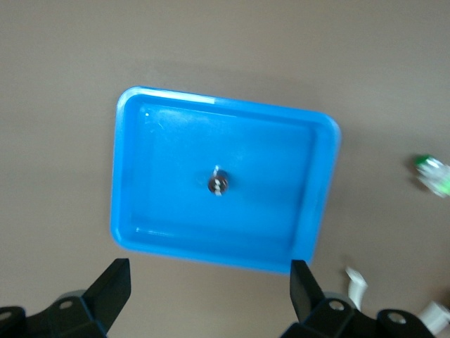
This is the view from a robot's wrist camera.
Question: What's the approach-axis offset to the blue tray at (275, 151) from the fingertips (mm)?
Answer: 280mm

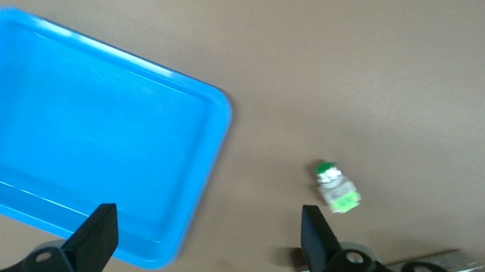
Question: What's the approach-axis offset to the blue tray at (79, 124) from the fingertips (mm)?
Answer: 264mm

